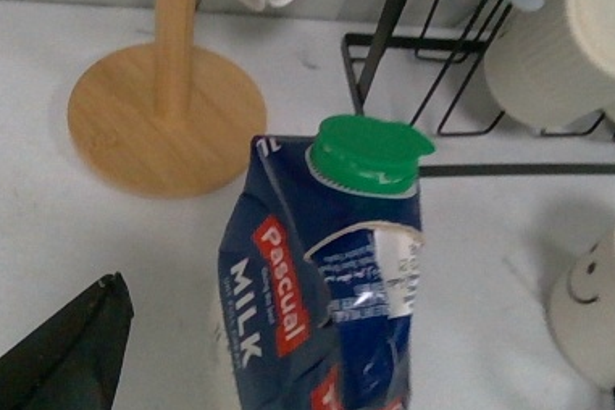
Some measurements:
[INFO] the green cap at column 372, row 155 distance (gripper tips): 3.1 inches
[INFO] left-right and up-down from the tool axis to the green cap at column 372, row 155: right by 0.2 inches, down by 0.9 inches
